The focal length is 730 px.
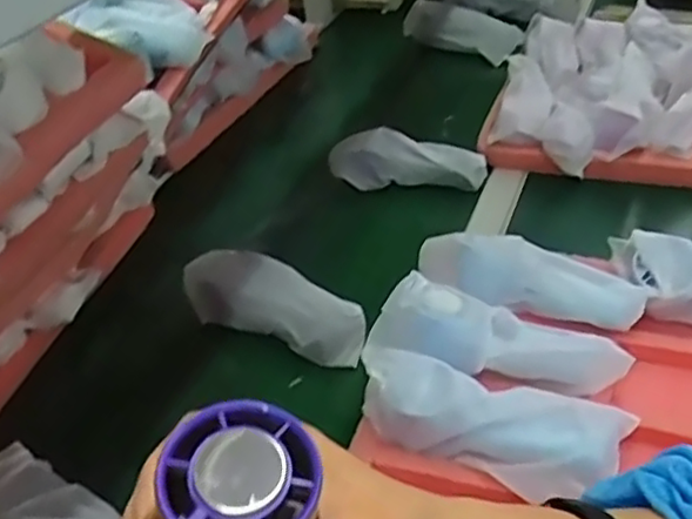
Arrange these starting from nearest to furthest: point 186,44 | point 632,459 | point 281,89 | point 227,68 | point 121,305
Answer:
1. point 632,459
2. point 121,305
3. point 186,44
4. point 227,68
5. point 281,89

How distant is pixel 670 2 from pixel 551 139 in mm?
605

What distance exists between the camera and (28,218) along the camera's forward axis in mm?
637

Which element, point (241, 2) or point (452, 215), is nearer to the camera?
point (452, 215)

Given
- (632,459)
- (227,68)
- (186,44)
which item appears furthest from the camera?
(227,68)

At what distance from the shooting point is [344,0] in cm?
131.5

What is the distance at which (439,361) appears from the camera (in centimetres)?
53.9

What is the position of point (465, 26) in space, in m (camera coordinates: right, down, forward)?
(0.187, -0.363, 1.112)

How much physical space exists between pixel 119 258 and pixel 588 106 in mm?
554

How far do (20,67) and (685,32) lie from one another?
0.785 m

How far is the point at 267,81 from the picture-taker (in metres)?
1.077

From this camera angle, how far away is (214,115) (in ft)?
3.302

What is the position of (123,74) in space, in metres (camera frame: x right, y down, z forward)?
(-0.196, -0.164, 0.649)

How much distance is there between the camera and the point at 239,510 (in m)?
0.226

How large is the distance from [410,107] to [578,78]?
432mm

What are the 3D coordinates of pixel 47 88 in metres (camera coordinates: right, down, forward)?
(-0.242, -0.139, 0.598)

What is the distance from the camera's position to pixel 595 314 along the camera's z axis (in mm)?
578

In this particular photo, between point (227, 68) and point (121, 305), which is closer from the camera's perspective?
point (121, 305)

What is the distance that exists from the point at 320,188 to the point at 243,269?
0.507 metres

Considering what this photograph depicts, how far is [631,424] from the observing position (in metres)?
0.499

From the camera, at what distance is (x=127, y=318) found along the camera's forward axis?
0.806 metres

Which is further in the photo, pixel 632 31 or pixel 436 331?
pixel 632 31

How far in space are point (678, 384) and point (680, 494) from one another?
204 mm
